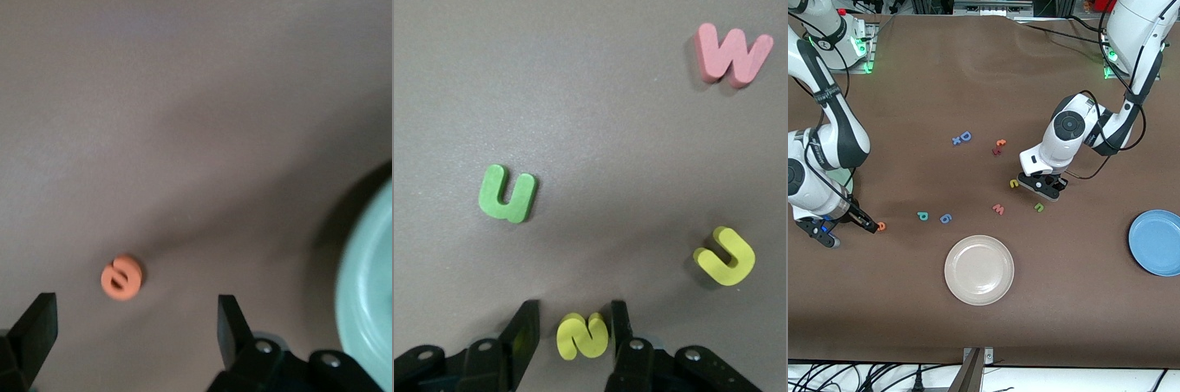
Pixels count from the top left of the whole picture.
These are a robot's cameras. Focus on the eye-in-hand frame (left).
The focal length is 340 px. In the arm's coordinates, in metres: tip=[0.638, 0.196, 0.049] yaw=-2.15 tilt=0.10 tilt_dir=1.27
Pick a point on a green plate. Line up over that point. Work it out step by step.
Green plate: pixel (385, 270)
Going straight down, the gripper lands at: (152, 265)
Error right in the image ≈ 0.142 m
Error up in the image ≈ 0.001 m
Image right, in the arm's axes = (cos(yaw), sin(yaw)) = (cos(-2.15), sin(-2.15)) = (-0.547, -0.837)
Image up, in the arm's axes = (-sin(yaw), cos(yaw)) = (0.837, -0.547)
Move = error right · image right + error up · image up = 0.142 · (-0.547, -0.837) + 0.001 · (0.837, -0.547) = (-0.077, -0.119) m
Goal = tip + move = (0.638, 0.196) + (-0.077, -0.119) = (0.561, 0.077) m
Length of the move = √((-0.077)² + (-0.119)²) = 0.142 m
Lined up to begin with (within 0.02 m)? 0.142 ≥ 0.02, so no
